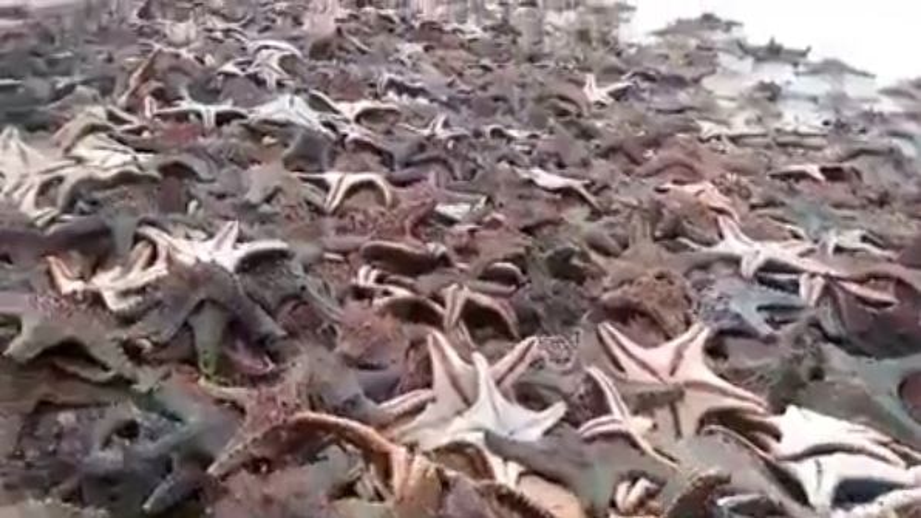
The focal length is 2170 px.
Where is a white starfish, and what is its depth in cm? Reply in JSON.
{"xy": [764, 251], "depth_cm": 173.6}
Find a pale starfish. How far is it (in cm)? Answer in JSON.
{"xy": [680, 373], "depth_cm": 143.0}
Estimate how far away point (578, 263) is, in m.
1.683
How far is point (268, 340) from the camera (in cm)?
149.2
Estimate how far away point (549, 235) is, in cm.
174.6
